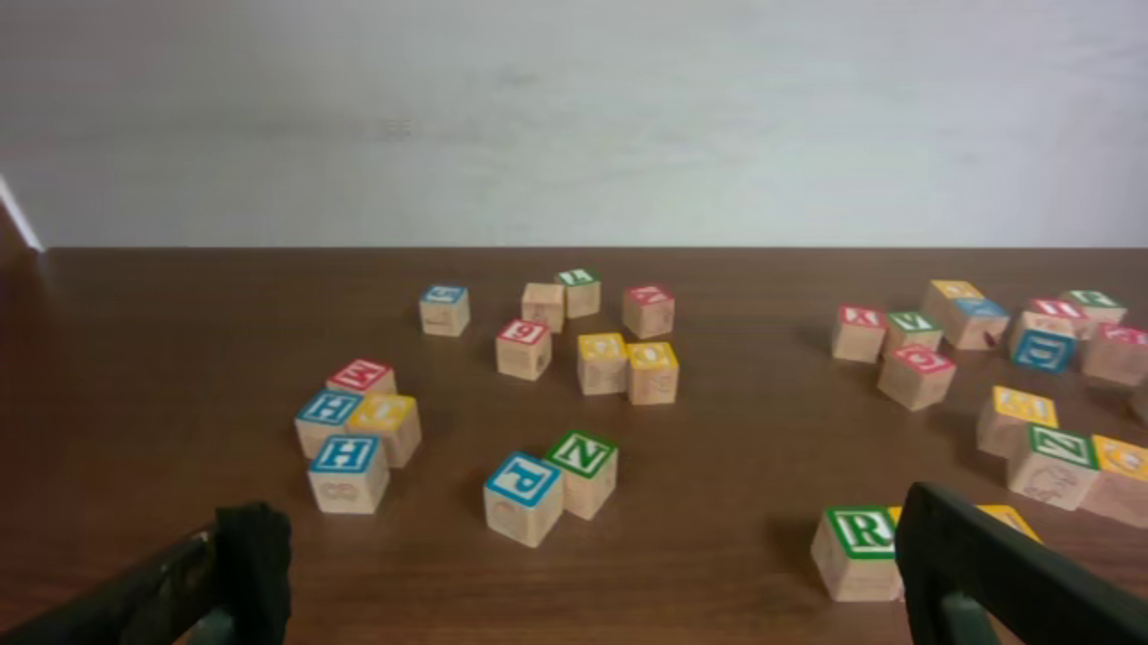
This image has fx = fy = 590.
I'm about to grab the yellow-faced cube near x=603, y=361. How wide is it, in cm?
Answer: 3.2
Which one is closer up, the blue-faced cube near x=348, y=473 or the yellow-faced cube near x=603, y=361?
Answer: blue-faced cube
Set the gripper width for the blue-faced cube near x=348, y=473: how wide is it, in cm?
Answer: 4.1
